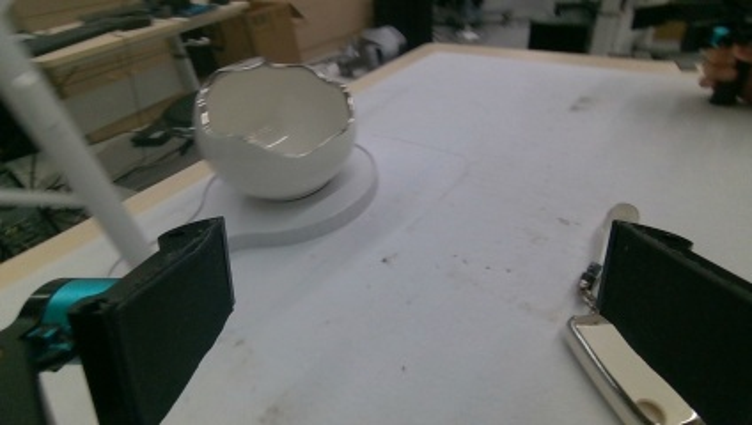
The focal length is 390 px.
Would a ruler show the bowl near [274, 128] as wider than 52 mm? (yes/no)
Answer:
yes
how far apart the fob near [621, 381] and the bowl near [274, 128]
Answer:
33.9 cm
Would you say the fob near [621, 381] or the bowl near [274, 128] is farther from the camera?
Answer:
the bowl
